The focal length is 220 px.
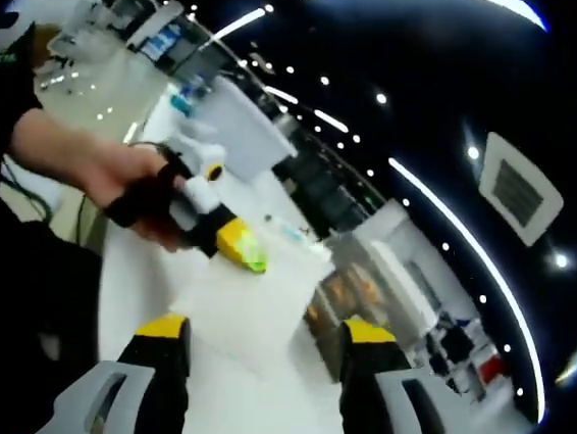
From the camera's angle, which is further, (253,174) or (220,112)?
(253,174)

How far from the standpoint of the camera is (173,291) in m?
0.225

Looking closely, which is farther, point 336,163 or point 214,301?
point 336,163

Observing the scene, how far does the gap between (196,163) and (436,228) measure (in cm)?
540.4

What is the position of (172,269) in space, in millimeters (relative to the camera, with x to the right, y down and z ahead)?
(-150, 68, 248)

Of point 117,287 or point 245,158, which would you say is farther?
point 245,158

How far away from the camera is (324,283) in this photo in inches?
17.69

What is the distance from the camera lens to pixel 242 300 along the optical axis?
15.3cm

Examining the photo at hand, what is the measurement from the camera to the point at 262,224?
20.3 cm

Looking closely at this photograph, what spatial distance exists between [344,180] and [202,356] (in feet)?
19.285

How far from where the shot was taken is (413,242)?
4.774 m

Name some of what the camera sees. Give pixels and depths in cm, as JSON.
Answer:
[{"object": "white box", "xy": [243, 136], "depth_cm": 70.1}]

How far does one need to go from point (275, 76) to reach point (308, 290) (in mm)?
6754

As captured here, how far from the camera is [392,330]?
0.844 feet

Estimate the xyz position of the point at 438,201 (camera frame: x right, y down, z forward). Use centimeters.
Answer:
(265.2, -27.6, 312.5)

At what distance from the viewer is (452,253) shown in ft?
12.899

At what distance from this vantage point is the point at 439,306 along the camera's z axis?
11.979 ft

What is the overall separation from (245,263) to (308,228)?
4.201ft
